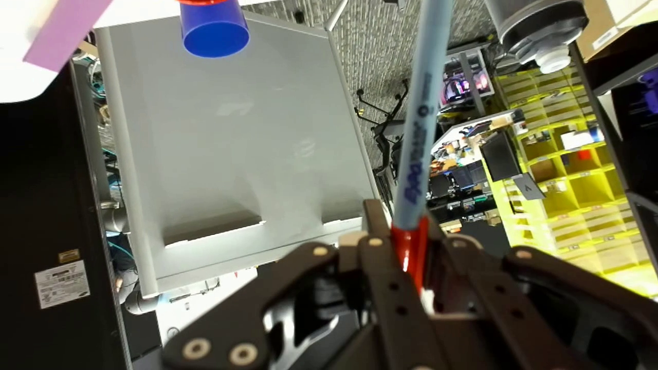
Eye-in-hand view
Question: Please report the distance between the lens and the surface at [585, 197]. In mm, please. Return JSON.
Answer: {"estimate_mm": 3001}

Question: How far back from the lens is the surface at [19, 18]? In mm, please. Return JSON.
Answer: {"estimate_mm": 268}

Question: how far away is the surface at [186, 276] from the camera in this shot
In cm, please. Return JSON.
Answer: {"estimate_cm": 109.8}

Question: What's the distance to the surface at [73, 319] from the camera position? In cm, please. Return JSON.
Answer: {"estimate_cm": 71.4}

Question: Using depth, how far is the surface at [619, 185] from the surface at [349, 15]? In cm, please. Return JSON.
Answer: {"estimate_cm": 246.2}

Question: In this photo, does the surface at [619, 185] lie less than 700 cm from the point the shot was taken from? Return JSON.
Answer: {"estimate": true}

